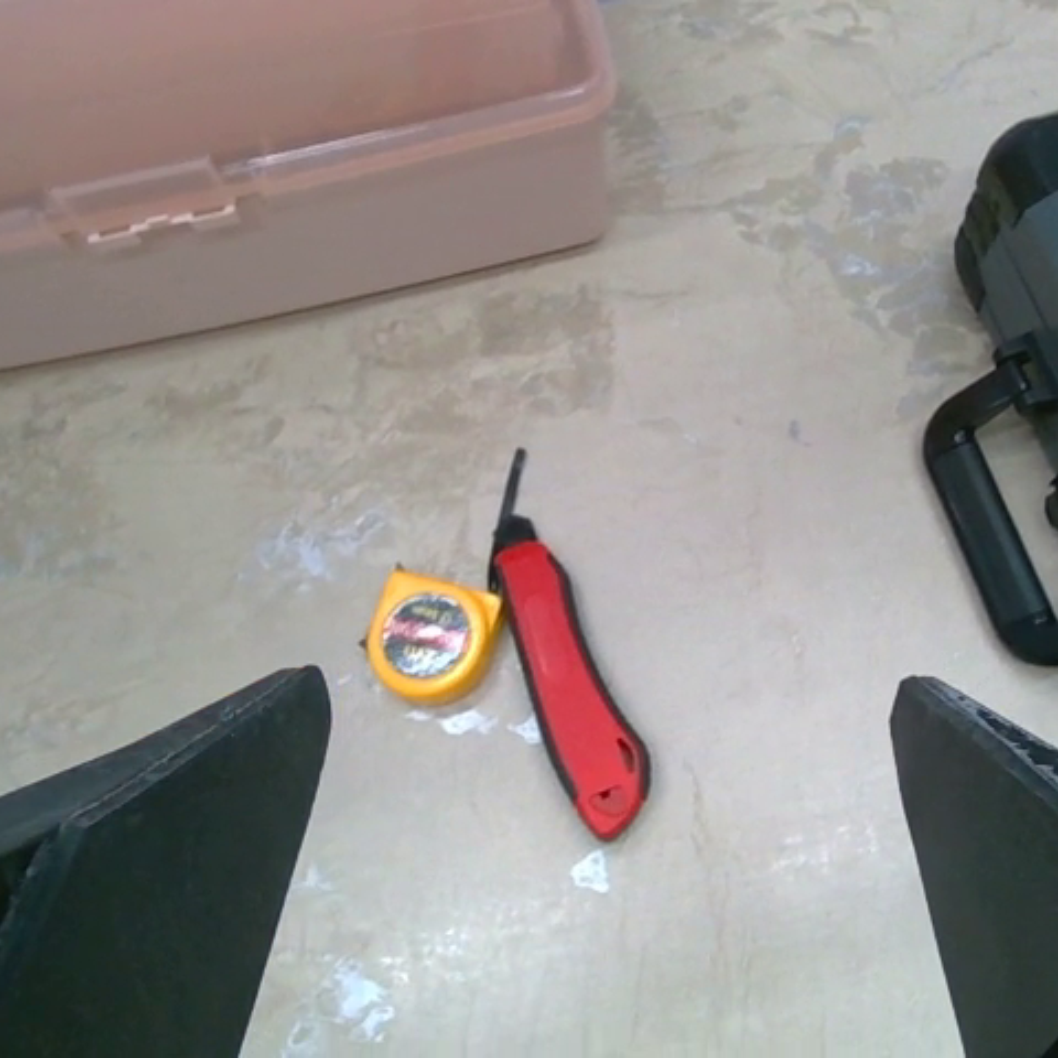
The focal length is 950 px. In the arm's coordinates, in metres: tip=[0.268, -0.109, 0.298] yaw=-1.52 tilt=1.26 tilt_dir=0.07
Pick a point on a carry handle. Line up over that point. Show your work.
Carry handle: at (1050, 640)
Spot straight below the gripper: (683, 863)
Gap right in the image ≈ 0.163 m
Gap up in the image ≈ 0.090 m
Image right, in the arm's axes = (cos(yaw), sin(yaw)) = (cos(-1.52), sin(-1.52)) = (0.051, -0.999)
Image up, in the arm's axes = (-sin(yaw), cos(yaw)) = (0.999, 0.051)
Move = gap right * image right + gap up * image up = 0.163 * (0.051, -0.999) + 0.090 * (0.999, 0.051) = (0.098, -0.158) m
Target = tip + move = (0.268, -0.109) + (0.098, -0.158) = (0.366, -0.267) m
Distance to move = sqrt(0.098^2 + (-0.158)^2) = 0.186 m
Already lined up (within 0.02 m)? 0.186 >= 0.02, so no
